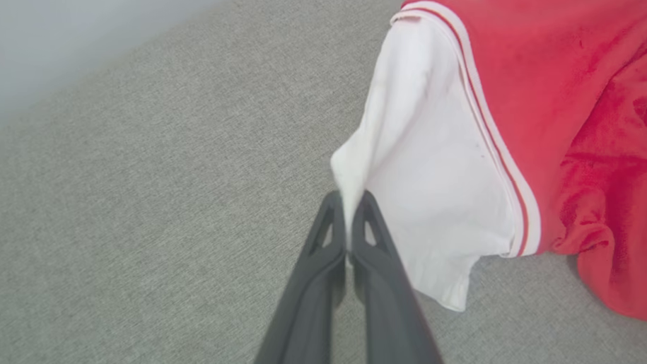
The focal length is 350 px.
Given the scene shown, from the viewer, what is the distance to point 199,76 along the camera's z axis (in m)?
0.291

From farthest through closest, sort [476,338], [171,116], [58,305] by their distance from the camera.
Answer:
[171,116]
[58,305]
[476,338]

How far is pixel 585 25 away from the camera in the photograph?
0.225 m

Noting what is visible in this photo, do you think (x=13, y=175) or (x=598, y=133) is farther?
(x=13, y=175)

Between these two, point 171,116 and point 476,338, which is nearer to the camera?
point 476,338

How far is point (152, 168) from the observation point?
259 mm

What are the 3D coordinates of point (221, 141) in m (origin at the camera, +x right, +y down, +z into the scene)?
(-0.072, -0.029, 0.258)

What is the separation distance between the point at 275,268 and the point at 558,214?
17.4 centimetres

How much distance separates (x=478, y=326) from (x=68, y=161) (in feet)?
1.010

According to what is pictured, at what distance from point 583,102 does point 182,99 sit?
28.7 centimetres

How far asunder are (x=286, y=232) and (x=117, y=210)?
0.119 meters

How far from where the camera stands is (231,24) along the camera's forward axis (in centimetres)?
31.6

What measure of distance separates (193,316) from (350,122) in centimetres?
15.7

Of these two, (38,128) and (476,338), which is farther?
(38,128)

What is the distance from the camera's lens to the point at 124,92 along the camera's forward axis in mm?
300

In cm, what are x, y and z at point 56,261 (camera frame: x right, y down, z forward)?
(-17.3, 5.2, 24.2)

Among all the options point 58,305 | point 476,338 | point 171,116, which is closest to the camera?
point 476,338

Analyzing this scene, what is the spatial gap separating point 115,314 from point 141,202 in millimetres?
72

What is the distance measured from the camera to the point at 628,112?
0.195 metres

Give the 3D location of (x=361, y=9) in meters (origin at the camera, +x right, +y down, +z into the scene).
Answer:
(0.033, -0.149, 0.294)

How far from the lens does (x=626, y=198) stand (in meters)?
0.186

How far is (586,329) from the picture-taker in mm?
183

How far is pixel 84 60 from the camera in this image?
0.463 metres
